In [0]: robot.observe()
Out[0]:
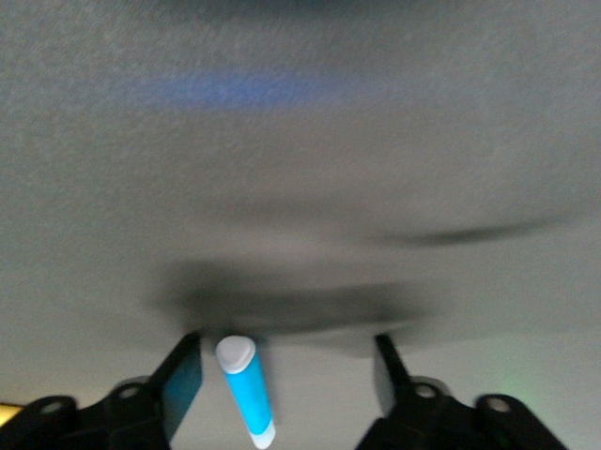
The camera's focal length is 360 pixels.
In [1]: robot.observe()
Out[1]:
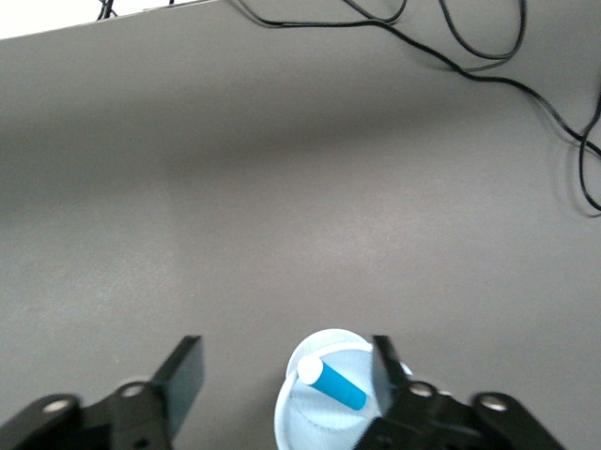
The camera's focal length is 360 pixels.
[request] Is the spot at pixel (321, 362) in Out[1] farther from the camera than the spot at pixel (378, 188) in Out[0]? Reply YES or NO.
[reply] YES.
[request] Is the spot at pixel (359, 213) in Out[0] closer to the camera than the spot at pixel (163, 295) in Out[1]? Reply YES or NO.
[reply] YES.
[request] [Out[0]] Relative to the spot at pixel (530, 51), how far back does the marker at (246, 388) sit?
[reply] 83 millimeters.
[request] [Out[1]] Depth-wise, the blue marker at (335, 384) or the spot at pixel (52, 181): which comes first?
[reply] The blue marker at (335, 384).
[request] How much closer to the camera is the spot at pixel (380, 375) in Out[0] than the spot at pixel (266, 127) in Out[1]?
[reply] 220 millimeters.
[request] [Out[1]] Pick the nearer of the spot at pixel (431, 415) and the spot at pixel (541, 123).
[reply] The spot at pixel (431, 415).
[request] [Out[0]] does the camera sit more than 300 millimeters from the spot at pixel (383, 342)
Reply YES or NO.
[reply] NO.
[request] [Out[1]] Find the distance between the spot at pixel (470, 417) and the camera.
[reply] 104 millimeters.
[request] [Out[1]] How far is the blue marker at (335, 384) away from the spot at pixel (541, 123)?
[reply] 326 millimeters.
